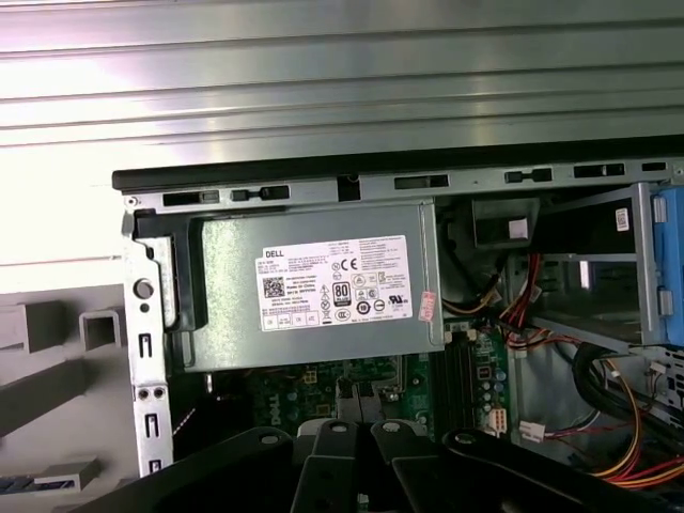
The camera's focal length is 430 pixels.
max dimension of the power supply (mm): 118
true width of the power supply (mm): 77
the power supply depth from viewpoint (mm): 216
